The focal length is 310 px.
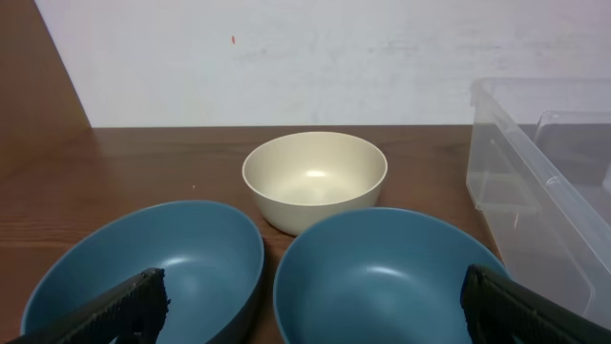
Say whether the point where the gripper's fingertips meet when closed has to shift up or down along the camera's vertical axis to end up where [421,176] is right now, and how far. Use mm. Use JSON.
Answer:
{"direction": "up", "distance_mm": 29}

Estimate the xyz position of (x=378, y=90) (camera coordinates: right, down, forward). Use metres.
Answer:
(0.130, -0.152, 0.571)

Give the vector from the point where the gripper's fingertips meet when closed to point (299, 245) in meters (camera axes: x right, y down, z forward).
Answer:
(-0.006, 0.026, 0.162)

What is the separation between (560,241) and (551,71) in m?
0.48

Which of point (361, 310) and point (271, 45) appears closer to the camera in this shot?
point (361, 310)

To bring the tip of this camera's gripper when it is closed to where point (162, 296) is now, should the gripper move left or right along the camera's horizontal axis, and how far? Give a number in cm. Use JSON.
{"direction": "left", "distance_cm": 4.3}

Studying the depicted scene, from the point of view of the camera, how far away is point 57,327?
61mm

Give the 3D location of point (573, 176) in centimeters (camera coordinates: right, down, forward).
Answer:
(34.2, 0.4, 39.5)

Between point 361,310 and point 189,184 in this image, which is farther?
point 189,184

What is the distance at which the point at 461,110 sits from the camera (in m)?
0.58

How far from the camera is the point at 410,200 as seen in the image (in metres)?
0.40

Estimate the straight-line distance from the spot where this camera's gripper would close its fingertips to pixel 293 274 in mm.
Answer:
162

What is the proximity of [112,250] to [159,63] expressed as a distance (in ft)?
1.34

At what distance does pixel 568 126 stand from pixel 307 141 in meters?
0.33

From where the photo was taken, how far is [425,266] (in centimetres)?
28.2

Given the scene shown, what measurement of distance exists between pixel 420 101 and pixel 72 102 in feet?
2.23

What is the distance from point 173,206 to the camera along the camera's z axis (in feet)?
1.01

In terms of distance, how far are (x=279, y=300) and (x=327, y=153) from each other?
0.26 metres

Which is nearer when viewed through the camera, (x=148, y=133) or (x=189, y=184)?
(x=189, y=184)

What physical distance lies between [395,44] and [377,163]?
26.4 centimetres

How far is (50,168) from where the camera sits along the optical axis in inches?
20.65

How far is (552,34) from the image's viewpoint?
501 millimetres

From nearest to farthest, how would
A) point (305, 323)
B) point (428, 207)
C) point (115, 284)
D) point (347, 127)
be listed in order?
point (305, 323) < point (115, 284) < point (428, 207) < point (347, 127)

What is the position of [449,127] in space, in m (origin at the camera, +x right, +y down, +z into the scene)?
(0.269, -0.086, 0.589)

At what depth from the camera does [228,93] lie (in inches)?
23.40

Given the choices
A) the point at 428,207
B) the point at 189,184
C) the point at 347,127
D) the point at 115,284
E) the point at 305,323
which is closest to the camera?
the point at 305,323

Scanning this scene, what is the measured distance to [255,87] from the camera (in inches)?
23.01
